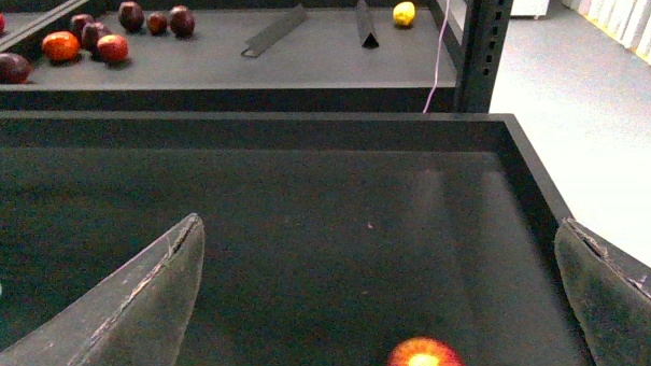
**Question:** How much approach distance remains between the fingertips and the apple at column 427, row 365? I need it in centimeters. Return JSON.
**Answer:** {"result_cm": 16.8}

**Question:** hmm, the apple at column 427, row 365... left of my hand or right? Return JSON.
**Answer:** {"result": "right"}

